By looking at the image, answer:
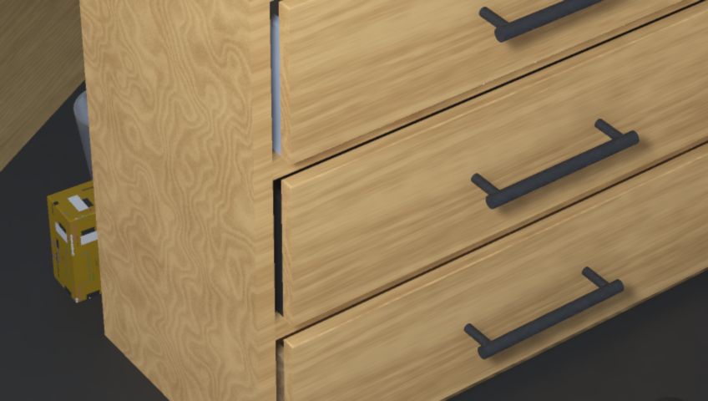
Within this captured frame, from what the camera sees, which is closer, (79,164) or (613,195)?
(613,195)

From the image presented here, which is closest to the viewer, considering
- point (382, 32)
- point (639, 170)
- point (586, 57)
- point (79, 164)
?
point (382, 32)

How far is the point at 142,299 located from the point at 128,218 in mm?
73

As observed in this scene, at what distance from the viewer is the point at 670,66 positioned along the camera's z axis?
5.777 ft

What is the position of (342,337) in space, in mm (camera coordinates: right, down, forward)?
(-8, 101, 1685)

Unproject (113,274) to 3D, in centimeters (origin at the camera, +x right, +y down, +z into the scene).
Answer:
(-19.3, 5.9, 182.4)

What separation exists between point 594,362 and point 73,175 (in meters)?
0.515

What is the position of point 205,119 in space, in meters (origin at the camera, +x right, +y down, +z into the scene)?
(-0.103, -0.056, 1.587)

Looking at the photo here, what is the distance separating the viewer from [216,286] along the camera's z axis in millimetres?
1671

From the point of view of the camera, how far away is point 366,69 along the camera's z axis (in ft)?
5.100

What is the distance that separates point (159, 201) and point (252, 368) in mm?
144

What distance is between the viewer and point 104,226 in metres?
1.803

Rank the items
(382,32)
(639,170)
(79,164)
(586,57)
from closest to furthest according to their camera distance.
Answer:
(382,32)
(586,57)
(639,170)
(79,164)

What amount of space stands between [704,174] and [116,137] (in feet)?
1.597

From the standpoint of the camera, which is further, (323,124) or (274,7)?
(274,7)

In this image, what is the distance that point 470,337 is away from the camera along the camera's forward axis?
5.842 ft

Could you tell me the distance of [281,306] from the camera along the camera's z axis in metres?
1.651

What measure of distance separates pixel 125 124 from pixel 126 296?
17.8cm

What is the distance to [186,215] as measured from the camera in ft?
5.478

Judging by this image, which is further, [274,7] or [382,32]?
[274,7]

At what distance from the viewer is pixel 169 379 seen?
180.7 centimetres

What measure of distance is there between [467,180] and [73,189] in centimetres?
38.5

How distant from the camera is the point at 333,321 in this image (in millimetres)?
1679
